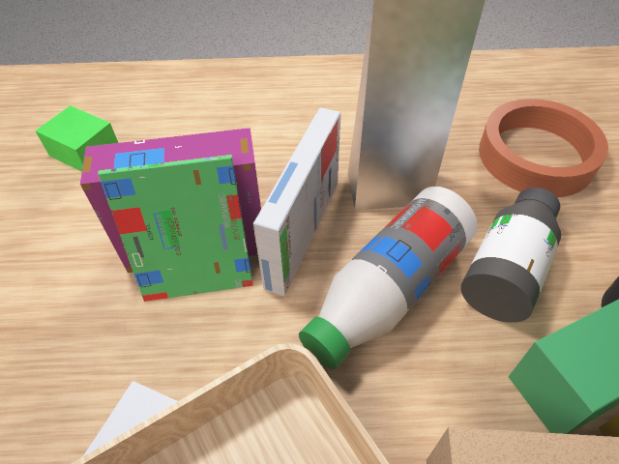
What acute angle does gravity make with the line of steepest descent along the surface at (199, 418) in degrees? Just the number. 0
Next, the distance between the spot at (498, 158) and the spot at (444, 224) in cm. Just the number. 11.5
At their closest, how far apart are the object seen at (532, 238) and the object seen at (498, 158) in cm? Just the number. 2.9
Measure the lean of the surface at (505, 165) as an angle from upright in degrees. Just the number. 1
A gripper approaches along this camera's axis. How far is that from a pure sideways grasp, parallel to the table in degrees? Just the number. 52
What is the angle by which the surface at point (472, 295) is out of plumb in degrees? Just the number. 0
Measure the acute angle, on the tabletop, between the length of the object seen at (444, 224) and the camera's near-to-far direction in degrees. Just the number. 43
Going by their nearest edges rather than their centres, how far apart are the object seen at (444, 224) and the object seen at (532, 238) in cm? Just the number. 0.7
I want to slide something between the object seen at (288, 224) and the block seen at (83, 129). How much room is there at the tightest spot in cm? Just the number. 17.9
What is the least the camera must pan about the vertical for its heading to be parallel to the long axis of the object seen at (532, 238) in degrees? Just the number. 33
